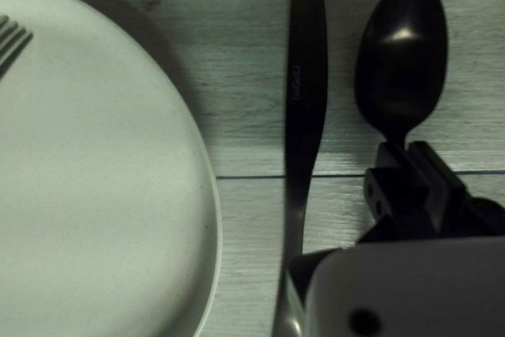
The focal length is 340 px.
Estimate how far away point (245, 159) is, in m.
0.187
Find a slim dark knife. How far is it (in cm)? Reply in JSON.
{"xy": [307, 40], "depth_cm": 17.5}
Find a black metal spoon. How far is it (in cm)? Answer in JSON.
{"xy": [403, 51], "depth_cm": 14.6}
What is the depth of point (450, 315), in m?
0.068
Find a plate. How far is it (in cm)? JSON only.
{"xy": [97, 222], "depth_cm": 19.7}
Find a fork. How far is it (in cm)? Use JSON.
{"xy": [2, 42], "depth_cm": 18.2}
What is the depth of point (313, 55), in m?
0.175
